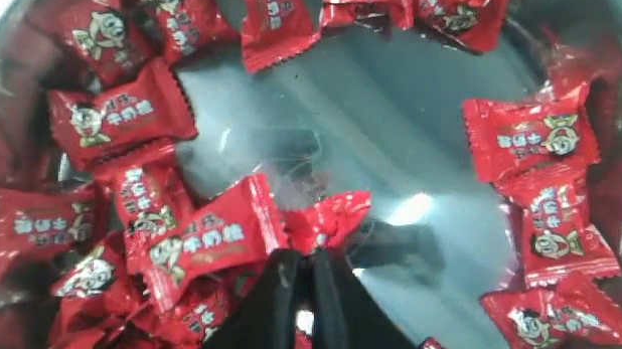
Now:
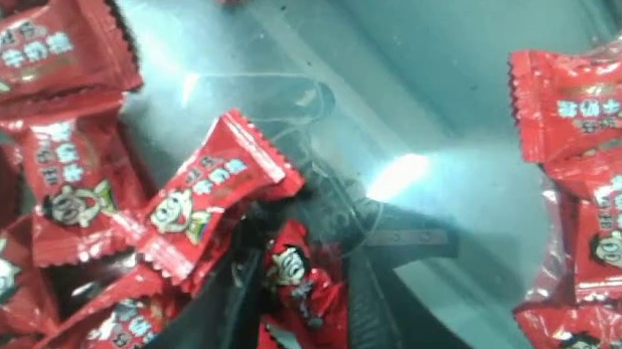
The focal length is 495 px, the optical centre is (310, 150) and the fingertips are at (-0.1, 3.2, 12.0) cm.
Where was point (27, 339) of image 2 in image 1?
[119, 317]
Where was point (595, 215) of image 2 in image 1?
[531, 219]
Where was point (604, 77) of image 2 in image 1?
[527, 118]
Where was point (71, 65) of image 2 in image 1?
[152, 123]
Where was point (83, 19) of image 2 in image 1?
[159, 90]
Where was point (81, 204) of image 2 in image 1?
[153, 225]
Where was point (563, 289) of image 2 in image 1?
[517, 280]
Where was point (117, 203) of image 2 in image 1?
[176, 221]
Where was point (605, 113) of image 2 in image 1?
[530, 143]
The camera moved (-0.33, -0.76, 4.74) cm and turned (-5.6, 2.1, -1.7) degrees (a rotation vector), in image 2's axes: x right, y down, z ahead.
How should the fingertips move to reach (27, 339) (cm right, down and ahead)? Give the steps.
Match in image 1: (119, 317)
Lens distortion: small
With the camera's turn undone = (119, 317) rotated by (5.6, -2.1, 1.7) degrees = (99, 261)
Shift in y = 261 - 339 = -78 px
Pixels from centre = 261 - 150 = 111 px
Depth = (focal length × move down - pixels from centre × move ahead) / shift = (495 × (-0.76) - 111 × 4.74) / (-78) = (-376.2 - 526.14) / (-78) = -902.34 / (-78) = 11.6 cm
Right of the camera = (x - centre x) × depth / focal length = (27 - 310) × 11.6 / 495 = -6.6 cm
Down from the camera = (y - centre y) × depth / focal length = (339 - 150) × 11.6 / 495 = 4.4 cm
Offset = (right, down, depth) - fingertips = (-6.6, 4.4, 11.6) - (-0.1, 3.2, 12.0) = (-6.5, 1.2, -0.4) cm
Between the fingers? no
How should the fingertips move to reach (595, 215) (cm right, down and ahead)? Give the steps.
Match in image 1: (531, 219)
Lens distortion: small
With the camera's turn undone = (531, 219) rotated by (5.6, -2.1, 1.7) degrees = (506, 176)
Shift in x = 506 - 595 = -89 px
Pixels from centre = 506 - 310 = 196 px
Depth = (focal length × move right - pixels from centre × move ahead) / shift = (495 × (-0.33) - 196 × 4.74) / (-89) = (-163.35 - 929.04) / (-89) = -1092.39 / (-89) = 12.3 cm
Right of the camera = (x - centre x) × depth / focal length = (595 - 310) × 12.3 / 495 = 7.1 cm
Down from the camera = (y - centre y) × depth / focal length = (215 - 150) × 12.3 / 495 = 1.6 cm
Offset = (right, down, depth) - fingertips = (7.1, 1.6, 12.3) - (-0.1, 3.2, 12.0) = (7.2, -1.6, 0.3) cm
Between the fingers? no
